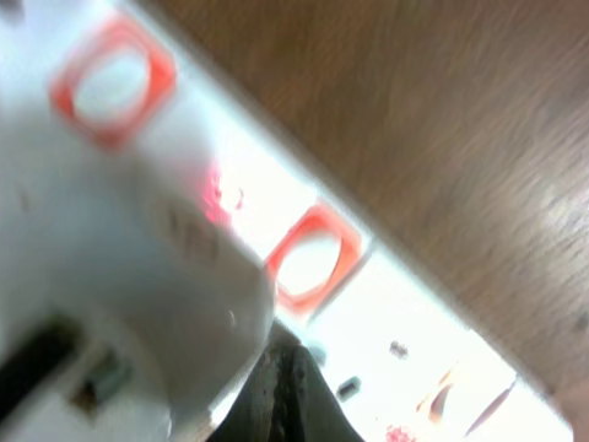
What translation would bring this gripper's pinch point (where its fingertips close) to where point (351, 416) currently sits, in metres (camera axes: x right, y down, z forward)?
(0.016, 0.016, 0.009)

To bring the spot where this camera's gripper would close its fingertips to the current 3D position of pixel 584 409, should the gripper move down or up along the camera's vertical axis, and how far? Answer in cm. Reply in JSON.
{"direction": "down", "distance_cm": 2.8}

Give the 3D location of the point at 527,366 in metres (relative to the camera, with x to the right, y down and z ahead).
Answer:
(0.074, 0.046, 0.126)

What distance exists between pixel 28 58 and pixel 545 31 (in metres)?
0.111

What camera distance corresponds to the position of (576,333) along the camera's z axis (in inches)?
4.77

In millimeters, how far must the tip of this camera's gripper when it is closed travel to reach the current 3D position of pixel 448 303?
54

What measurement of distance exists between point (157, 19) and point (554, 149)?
0.338 feet

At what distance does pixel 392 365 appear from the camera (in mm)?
98

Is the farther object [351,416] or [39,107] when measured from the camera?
[351,416]

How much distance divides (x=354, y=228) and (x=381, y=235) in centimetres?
2.6

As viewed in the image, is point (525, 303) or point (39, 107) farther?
point (525, 303)

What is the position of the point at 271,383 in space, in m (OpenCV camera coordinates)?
(-0.004, 0.030, 0.073)

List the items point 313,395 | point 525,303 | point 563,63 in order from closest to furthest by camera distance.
point 313,395
point 563,63
point 525,303

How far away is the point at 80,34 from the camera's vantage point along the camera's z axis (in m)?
0.076

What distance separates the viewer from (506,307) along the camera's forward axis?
0.119 m

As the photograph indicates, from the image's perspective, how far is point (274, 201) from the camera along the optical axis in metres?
0.086

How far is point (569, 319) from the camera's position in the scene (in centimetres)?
12.0

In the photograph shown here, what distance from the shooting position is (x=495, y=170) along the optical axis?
10.4 cm

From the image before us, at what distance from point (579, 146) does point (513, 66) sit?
0.091 feet

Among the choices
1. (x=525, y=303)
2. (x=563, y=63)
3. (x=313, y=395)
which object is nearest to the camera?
(x=313, y=395)

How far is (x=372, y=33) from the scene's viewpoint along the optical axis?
9.5 cm

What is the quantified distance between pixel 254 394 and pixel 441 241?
7.0cm

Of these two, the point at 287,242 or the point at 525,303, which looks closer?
the point at 287,242

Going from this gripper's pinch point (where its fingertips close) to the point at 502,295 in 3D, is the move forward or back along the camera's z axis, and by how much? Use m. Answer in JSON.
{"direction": "forward", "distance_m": 0.023}

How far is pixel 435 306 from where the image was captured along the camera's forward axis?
0.095 meters

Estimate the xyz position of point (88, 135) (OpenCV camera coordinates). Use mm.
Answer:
(-42, -17, 80)

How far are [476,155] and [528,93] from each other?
1.8 centimetres
